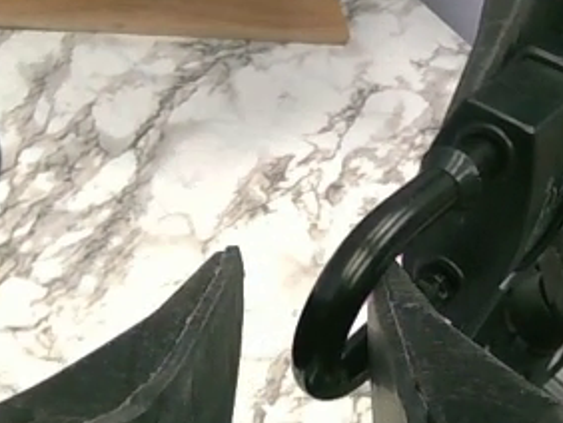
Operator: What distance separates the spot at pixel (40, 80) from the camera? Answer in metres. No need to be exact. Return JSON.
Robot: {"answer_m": 0.67}
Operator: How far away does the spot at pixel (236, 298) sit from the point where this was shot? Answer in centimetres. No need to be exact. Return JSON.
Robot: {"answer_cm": 13}
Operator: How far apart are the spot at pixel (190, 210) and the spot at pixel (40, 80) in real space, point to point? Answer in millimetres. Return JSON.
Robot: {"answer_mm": 168}
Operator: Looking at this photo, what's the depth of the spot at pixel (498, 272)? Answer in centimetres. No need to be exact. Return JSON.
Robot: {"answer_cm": 17}
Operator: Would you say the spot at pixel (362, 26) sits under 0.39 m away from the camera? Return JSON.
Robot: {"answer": false}
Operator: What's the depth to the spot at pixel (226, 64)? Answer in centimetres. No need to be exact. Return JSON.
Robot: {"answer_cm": 75}
